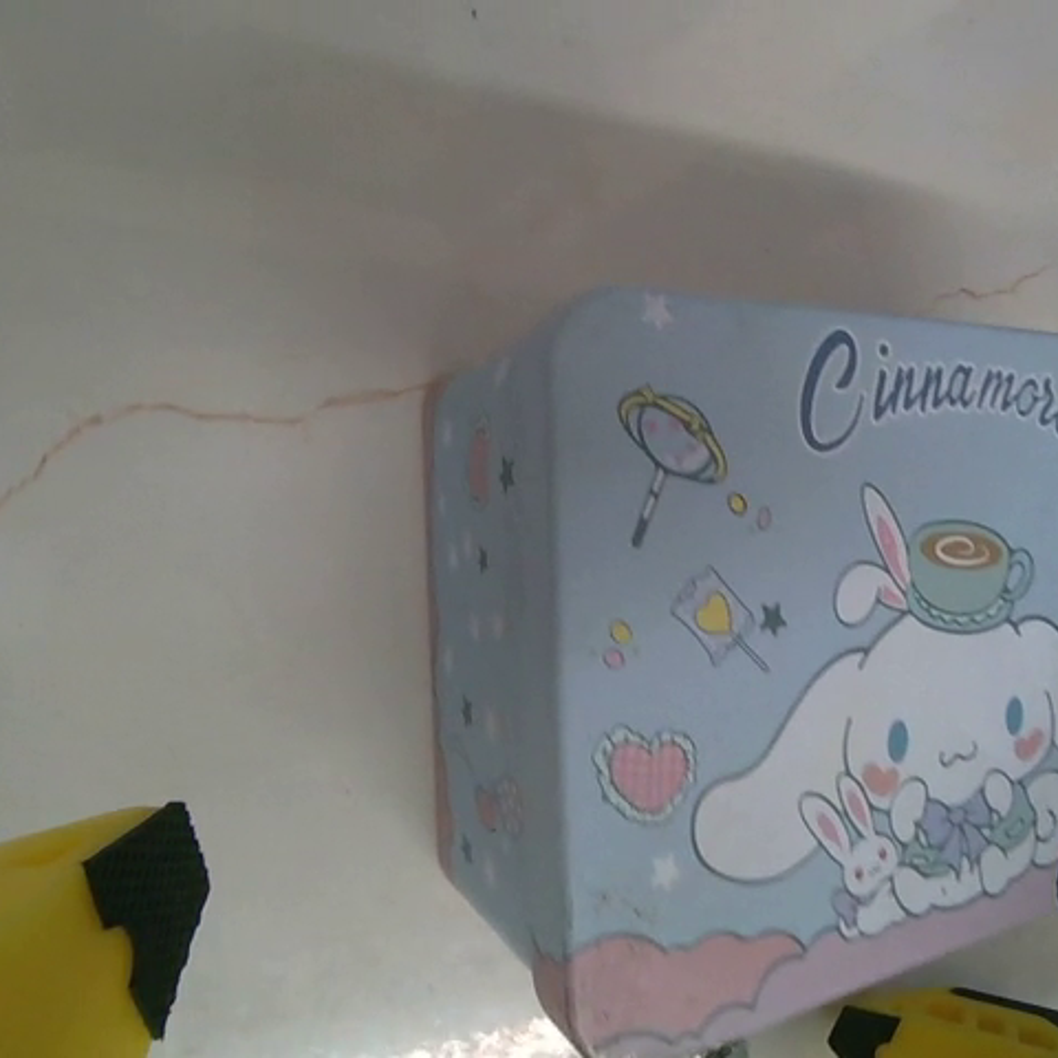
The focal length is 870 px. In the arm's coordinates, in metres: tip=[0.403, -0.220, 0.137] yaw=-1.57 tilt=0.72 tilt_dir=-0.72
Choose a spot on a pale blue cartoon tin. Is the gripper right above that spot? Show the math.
Pale blue cartoon tin: pixel (787, 664)
Where the gripper would land: (373, 706)
Error right in the picture ≈ 0.055 m
Error up in the picture ≈ 0.013 m
Picture right, in the arm's axes = (cos(yaw), sin(yaw)) = (cos(-1.57), sin(-1.57)) = (0.001, -1.000)
Picture up, in the arm's axes = (-sin(yaw), cos(yaw)) = (1.000, 0.001)
Move = error right · picture right + error up · picture up = 0.055 · (0.001, -1.000) + 0.013 · (1.000, 0.001) = (0.013, -0.055) m
Target = tip + move = (0.403, -0.220) + (0.013, -0.055) = (0.416, -0.275) m
Distance to move = √(0.013² + (-0.055)²) = 0.057 m
Lined up (within 0.02 m)? 0.057 ≥ 0.02, so no
